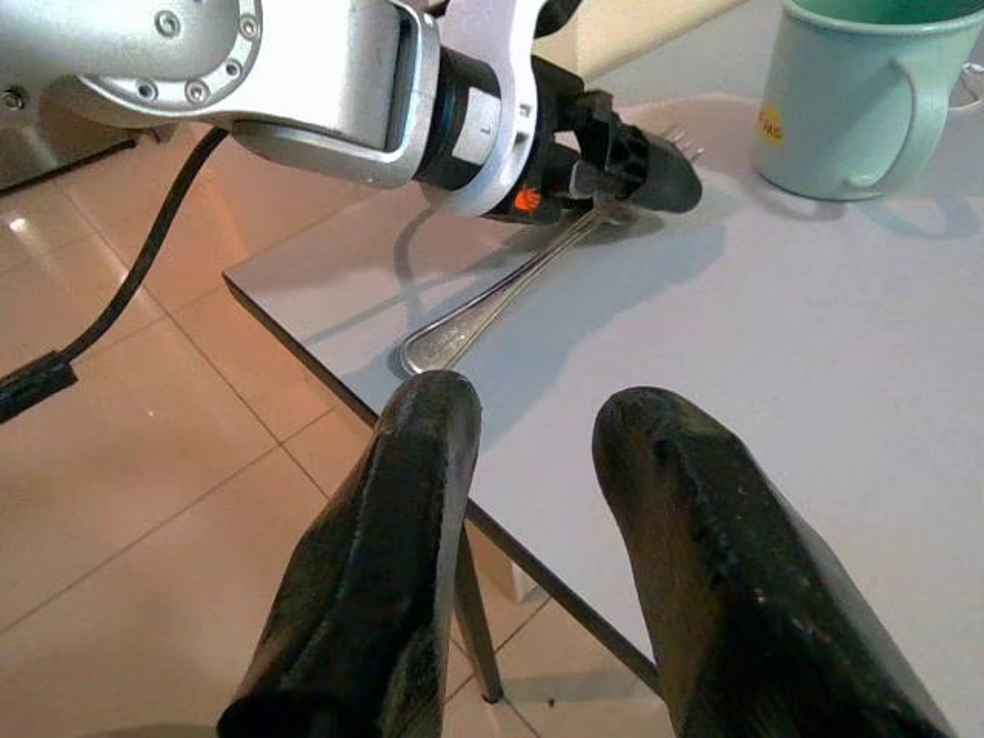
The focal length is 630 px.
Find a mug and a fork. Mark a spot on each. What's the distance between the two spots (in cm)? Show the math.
Mug: pixel (846, 93), depth ≈ 26.7 cm
Fork: pixel (508, 294), depth ≈ 28.1 cm
Difference across the image ≈ 16.9 cm
Depth difference = 28.1 - 26.7 = 1.4 cm
Straight-line distance = sqrt(difference across the image^2 + depth difference^2) = sqrt(16.9^2 + 1.4^2) = 17.0 cm
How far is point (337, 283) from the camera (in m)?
0.303
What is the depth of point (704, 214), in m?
0.308
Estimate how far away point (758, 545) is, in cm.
6.1
